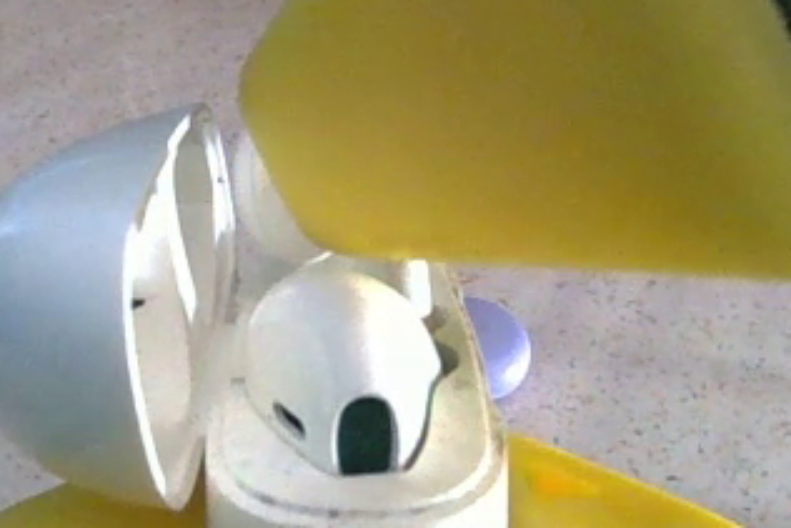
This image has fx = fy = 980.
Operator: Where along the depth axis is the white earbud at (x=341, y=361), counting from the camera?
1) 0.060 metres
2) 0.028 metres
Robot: 1)
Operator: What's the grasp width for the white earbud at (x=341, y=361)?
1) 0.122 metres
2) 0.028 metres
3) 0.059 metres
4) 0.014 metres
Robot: 4)
